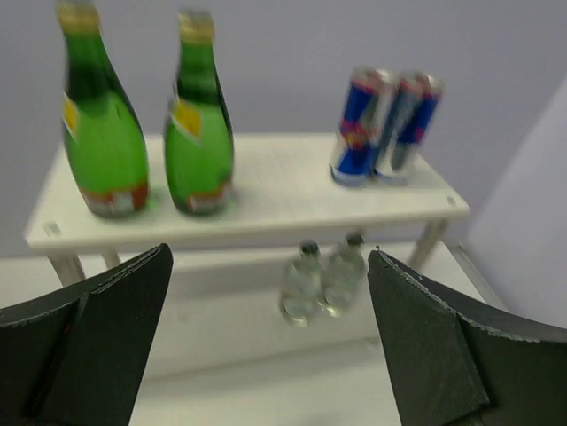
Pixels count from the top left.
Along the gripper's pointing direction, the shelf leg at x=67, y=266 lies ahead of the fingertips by 99 mm.
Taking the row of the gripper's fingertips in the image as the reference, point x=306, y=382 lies below it.
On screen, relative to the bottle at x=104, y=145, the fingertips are lower.
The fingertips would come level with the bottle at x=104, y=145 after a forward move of 153 mm.
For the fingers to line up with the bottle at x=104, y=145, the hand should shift 150 mm to the left.
